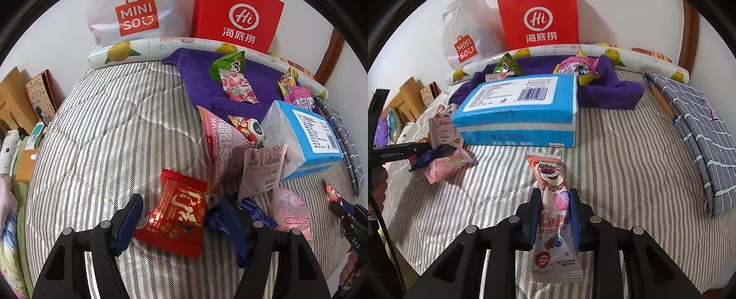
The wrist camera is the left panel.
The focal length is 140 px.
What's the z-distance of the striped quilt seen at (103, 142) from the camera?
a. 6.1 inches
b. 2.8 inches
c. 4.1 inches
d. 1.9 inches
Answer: a
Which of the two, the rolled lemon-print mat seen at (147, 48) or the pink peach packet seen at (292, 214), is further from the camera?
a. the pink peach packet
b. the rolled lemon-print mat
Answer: b
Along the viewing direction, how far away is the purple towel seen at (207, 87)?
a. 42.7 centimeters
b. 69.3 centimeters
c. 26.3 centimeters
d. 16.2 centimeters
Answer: d
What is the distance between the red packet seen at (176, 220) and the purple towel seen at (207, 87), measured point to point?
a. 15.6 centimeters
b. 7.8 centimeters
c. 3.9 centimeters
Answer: a
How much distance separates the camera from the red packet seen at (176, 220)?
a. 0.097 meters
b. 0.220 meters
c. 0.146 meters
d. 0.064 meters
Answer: a
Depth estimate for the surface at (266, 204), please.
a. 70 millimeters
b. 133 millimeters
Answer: b
